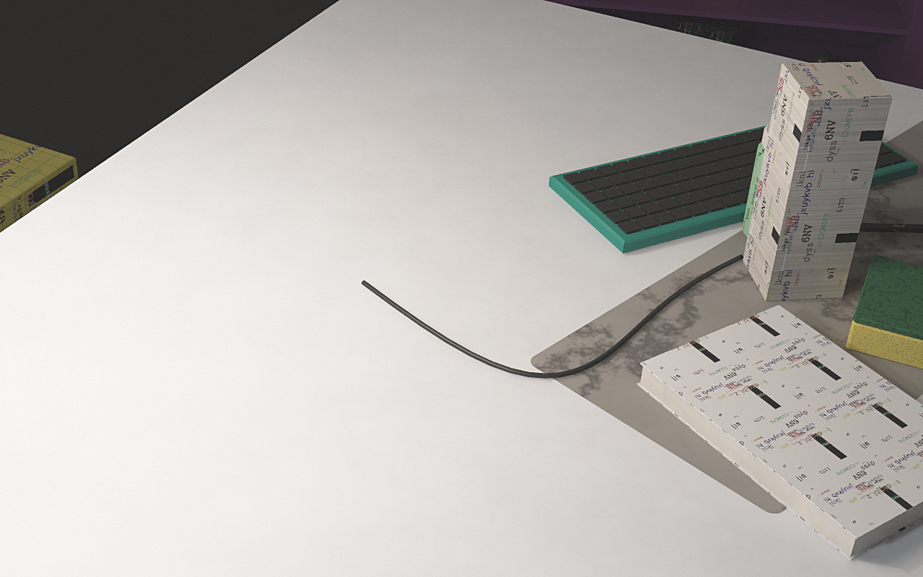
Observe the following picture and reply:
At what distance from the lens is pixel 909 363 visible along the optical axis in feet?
3.78

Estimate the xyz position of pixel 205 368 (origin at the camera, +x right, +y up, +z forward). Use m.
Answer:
(-0.203, -0.063, 1.106)

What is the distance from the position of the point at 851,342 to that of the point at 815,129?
181 mm

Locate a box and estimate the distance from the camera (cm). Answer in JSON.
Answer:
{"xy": [815, 179], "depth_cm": 115.3}

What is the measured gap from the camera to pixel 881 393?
1087 millimetres

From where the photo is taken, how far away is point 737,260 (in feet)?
4.16

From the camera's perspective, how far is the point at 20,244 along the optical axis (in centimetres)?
123.7

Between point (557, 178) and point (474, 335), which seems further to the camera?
point (557, 178)

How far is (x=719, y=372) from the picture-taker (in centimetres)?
109.8

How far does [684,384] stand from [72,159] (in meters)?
1.39

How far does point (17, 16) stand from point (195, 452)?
3.05 metres

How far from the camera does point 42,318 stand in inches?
45.23

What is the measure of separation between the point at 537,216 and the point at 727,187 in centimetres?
18.9

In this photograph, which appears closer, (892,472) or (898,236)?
(892,472)

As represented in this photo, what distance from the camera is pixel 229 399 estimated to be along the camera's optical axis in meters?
1.08

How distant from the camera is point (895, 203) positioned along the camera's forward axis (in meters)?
1.37

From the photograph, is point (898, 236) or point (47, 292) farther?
point (898, 236)

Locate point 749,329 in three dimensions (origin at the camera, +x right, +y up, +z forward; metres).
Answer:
(0.236, -0.034, 1.147)
